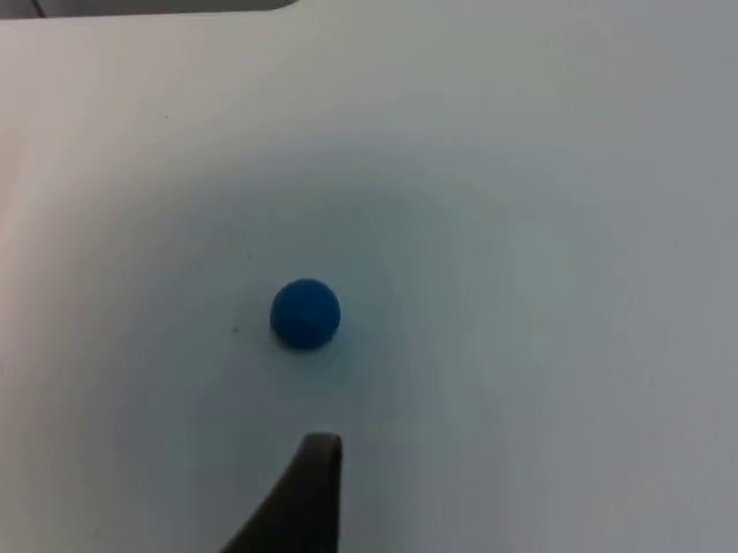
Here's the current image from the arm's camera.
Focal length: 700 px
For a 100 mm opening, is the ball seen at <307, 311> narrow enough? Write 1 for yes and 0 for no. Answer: 1
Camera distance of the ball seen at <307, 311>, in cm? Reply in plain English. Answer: The range from the camera to the ball seen at <307, 311> is 43 cm.
